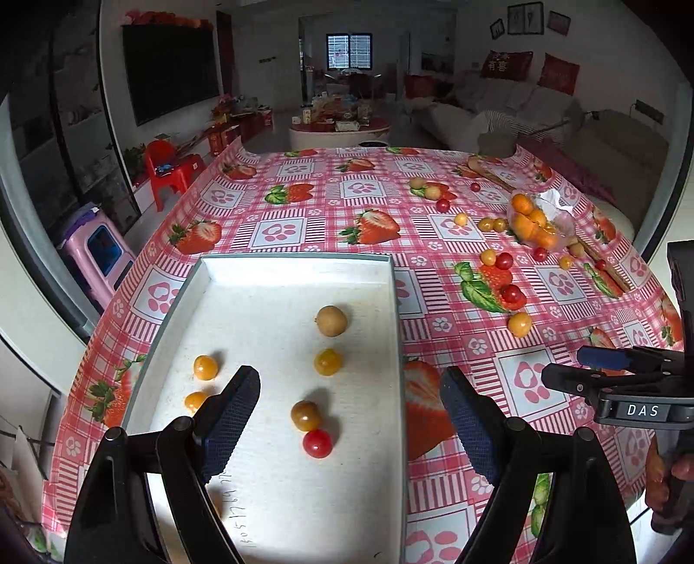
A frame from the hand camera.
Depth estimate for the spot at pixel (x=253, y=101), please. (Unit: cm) 291.7 centimetres
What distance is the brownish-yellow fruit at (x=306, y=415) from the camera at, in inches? 6.6 inches
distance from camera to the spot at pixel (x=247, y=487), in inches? 5.6 inches
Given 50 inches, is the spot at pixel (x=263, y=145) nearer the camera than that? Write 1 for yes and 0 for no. 0
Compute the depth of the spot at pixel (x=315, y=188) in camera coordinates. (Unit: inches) 17.7 inches
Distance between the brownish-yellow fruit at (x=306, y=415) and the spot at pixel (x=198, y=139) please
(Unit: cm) 309.4 centimetres
